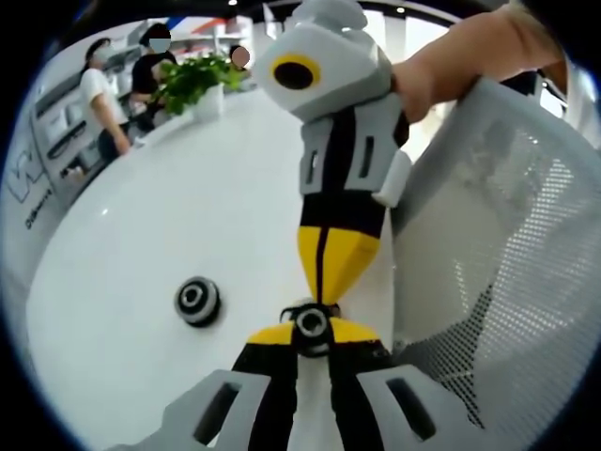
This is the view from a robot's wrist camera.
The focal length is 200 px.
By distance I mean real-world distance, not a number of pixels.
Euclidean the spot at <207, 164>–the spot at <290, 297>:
30.7 cm
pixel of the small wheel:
<310, 322>
